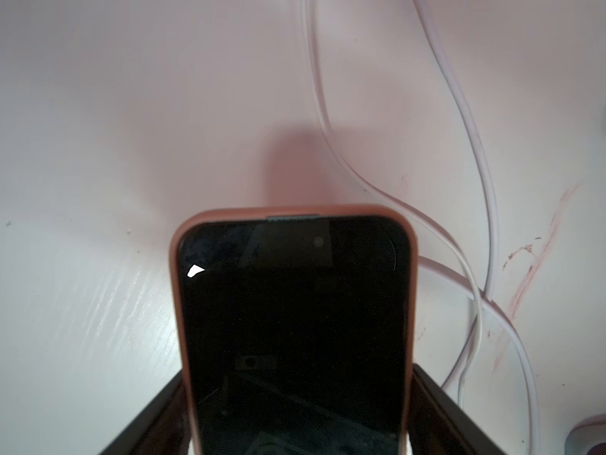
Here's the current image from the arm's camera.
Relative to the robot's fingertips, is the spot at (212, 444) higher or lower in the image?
Lower.
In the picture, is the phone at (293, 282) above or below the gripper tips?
Above.
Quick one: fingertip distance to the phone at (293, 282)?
0.040 m.
